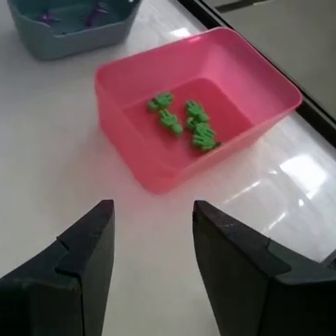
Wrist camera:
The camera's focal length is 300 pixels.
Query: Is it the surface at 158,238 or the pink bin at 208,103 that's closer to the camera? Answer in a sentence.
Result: Of the surface at 158,238 and the pink bin at 208,103, the shallower in depth is the surface at 158,238.
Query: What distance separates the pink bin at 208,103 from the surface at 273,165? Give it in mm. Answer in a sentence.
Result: The surface at 273,165 lies at a distance from the pink bin at 208,103 of about 104 millimeters.
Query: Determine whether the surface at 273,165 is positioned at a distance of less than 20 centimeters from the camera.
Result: no
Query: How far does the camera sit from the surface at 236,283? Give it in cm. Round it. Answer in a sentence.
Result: The camera is separated from the surface at 236,283 by 8 centimeters.
